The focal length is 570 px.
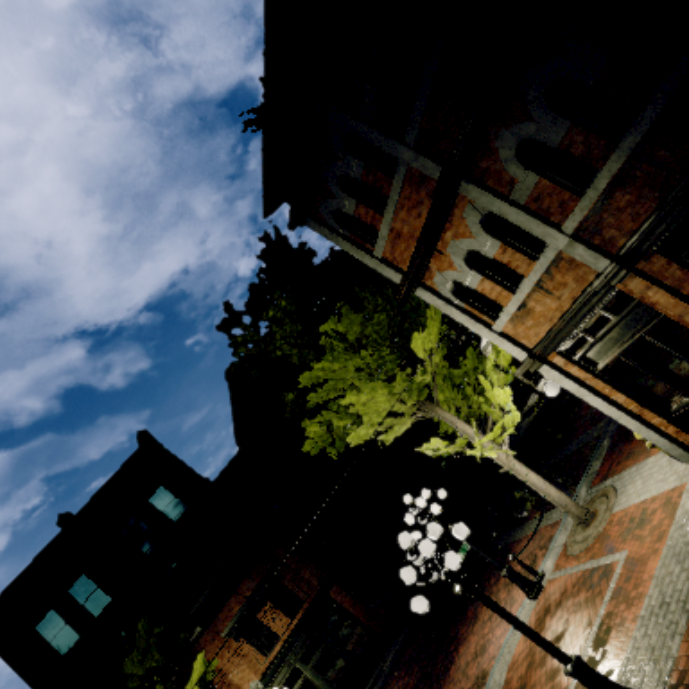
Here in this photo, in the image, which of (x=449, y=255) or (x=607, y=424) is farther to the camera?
(x=607, y=424)

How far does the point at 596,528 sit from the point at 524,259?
6.81m

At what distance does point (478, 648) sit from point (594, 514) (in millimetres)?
5309

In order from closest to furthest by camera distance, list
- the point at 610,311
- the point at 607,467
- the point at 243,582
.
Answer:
the point at 610,311 < the point at 607,467 < the point at 243,582

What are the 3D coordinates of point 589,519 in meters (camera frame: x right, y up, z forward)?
(5.53, -3.93, 13.47)

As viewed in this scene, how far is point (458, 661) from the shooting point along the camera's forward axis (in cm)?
1677

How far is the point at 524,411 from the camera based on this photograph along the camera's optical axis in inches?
1279

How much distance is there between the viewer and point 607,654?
9.56 meters

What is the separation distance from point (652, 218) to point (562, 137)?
5.18 feet

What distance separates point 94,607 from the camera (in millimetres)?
25591

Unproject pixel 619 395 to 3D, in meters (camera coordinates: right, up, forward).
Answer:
(5.02, -0.91, 10.79)

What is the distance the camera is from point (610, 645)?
9614 mm

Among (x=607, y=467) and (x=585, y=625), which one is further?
(x=607, y=467)

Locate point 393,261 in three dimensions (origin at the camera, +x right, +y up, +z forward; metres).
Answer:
(0.99, 1.74, 11.75)

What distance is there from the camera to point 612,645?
9.57m

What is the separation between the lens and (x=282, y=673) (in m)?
25.3

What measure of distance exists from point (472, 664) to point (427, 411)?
7.02m

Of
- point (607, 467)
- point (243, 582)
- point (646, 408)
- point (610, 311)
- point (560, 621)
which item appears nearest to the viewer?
point (610, 311)

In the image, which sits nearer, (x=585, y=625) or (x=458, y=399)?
(x=585, y=625)

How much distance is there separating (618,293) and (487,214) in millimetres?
2416

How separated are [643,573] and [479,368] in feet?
20.6

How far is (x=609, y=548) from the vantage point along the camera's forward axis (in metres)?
11.9

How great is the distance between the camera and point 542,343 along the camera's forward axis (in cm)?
1065
